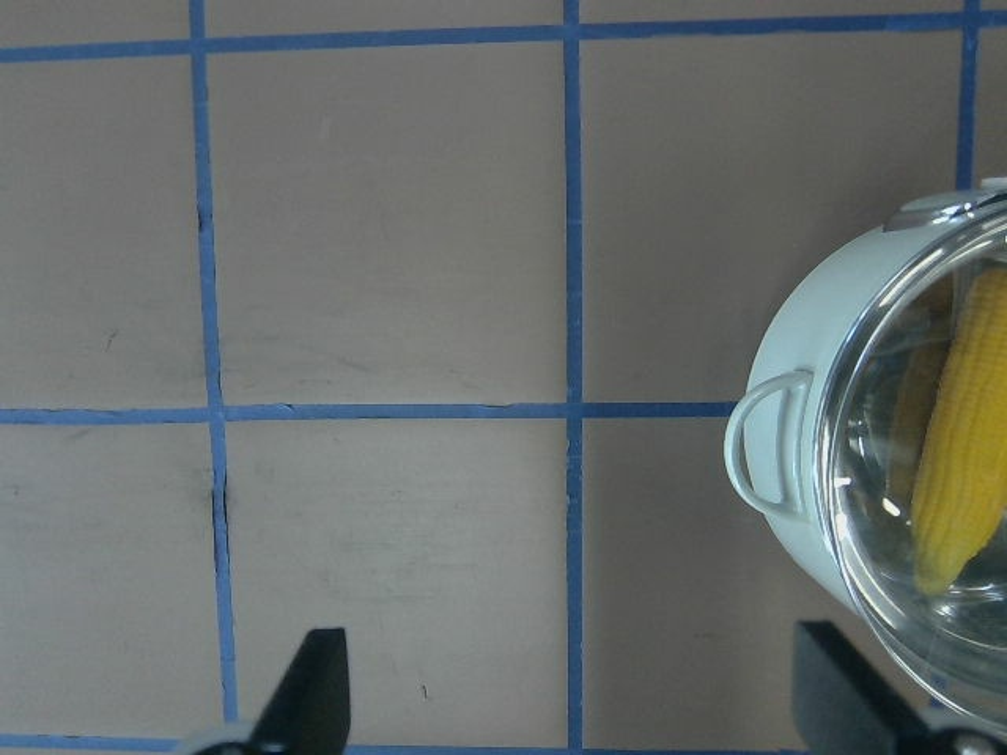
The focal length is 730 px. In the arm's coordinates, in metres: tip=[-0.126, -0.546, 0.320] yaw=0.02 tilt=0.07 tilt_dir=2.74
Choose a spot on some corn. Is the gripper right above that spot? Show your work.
Corn: at (968, 442)
Where the gripper would land: (557, 429)
Error right in the picture ≈ 0.213 m
Error up in the picture ≈ 0.006 m
Picture right, in the arm's axes = (cos(yaw), sin(yaw)) = (cos(0.02), sin(0.02)) = (1.000, 0.020)
Picture up, in the arm's axes = (-sin(yaw), cos(yaw)) = (-0.020, 1.000)
Move = error right · picture right + error up · picture up = 0.213 · (1.000, 0.020) + 0.006 · (-0.020, 1.000) = (0.213, 0.010) m
Target = tip + move = (-0.126, -0.546) + (0.213, 0.010) = (0.087, -0.536) m
Length of the move = √(0.213² + 0.010²) = 0.213 m
Lined up (within 0.02 m)? 0.213 ≥ 0.02, so no
